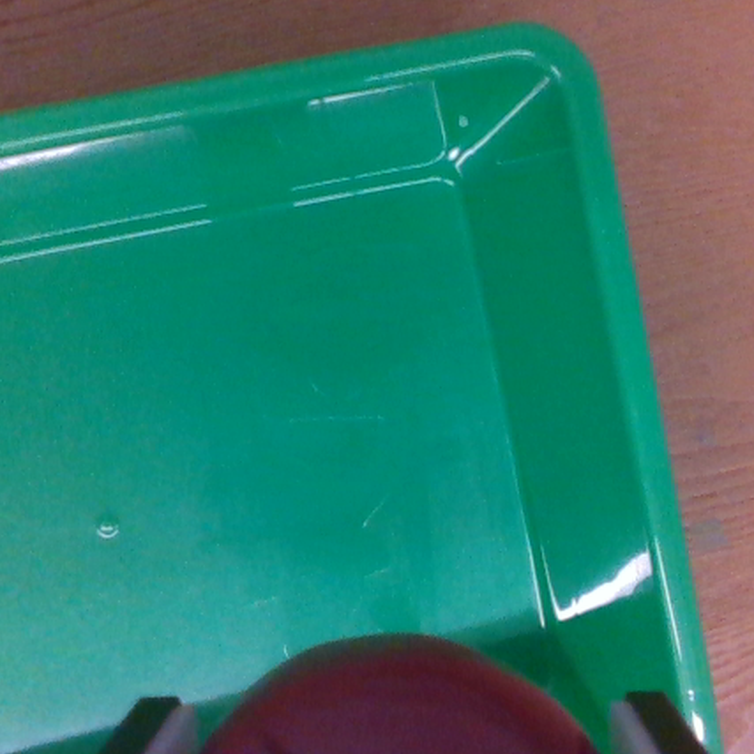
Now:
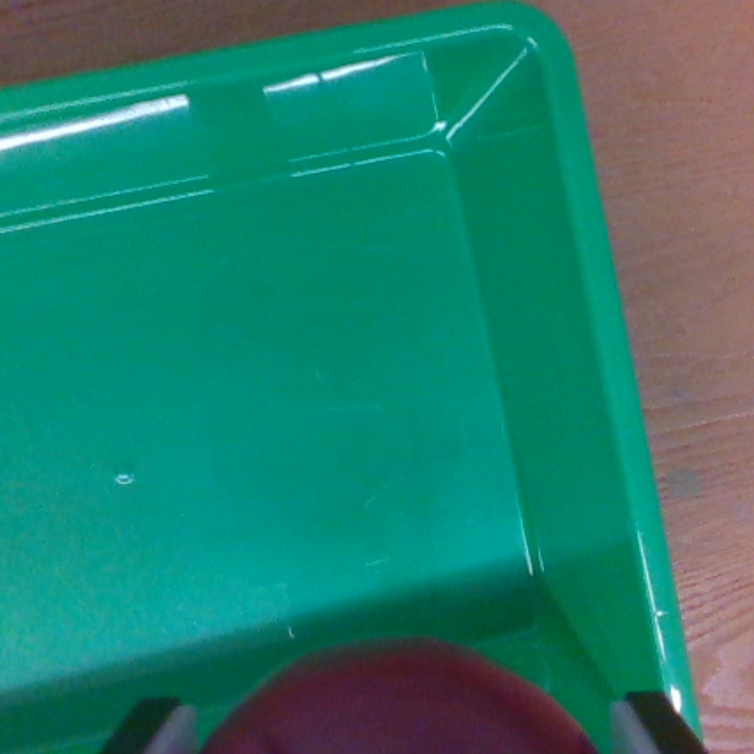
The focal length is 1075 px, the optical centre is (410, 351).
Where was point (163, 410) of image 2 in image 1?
[150, 457]
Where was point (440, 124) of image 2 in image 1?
[450, 152]
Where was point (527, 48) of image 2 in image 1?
[548, 77]
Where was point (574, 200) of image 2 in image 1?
[600, 244]
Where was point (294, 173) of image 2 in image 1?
[291, 203]
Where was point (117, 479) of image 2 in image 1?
[100, 531]
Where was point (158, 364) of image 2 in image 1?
[144, 408]
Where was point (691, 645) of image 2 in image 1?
[715, 706]
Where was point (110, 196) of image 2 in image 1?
[93, 228]
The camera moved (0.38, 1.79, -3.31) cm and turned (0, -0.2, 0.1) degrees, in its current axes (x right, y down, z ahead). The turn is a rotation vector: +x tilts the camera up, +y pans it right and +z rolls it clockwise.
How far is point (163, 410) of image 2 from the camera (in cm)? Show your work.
In image 1: (150, 457)
Lens distortion: small
Without the rotation = (150, 457) rotated by (0, 0.2, -0.1) degrees = (154, 457)
Shift in y = 457 − 410 = 47 px
Pixels from centre = 457 − 351 = 106 px
Depth = (focal length × move down − pixels from centre × move ahead) ÷ shift = (1075 × 1.79 − 106 × (-3.31)) ÷ 47 = (1924.25 − (-350.86)) ÷ 47 = 2275.11 ÷ 47 = 48.4 cm
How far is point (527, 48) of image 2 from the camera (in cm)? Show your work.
In image 1: (548, 77)
Lens distortion: small
Without the rotation = (548, 77) rotated by (0, 0.2, -0.1) degrees = (551, 77)
Shift in y = 77 − 48 = 29 px
Pixels from centre = 77 − 351 = -274 px
Depth = (focal length × move down − pixels from centre × move ahead) ÷ shift = (1075 × 1.79 − (-274) × (-3.31)) ÷ 29 = (1924.25 − 906.94) ÷ 29 = 1017.31 ÷ 29 = 35.1 cm
